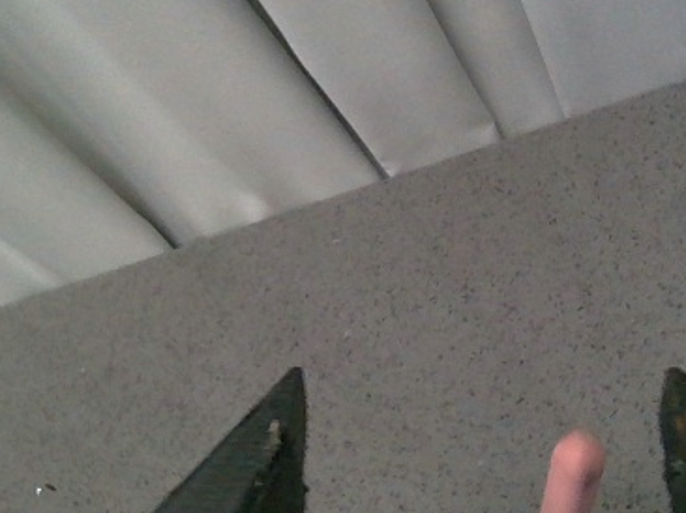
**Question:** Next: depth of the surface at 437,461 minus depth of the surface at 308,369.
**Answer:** About -3.0 inches.

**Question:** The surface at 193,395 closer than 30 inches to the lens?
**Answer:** Yes.

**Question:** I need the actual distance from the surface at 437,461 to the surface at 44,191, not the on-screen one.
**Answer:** About 13.7 inches.

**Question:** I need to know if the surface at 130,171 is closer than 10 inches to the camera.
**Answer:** No.

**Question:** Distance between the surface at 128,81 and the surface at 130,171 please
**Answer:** About 3.9 inches.

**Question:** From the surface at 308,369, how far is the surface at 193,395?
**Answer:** About 3.3 inches.

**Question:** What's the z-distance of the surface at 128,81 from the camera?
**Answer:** About 17.9 inches.

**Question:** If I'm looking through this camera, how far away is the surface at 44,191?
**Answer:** About 21.5 inches.

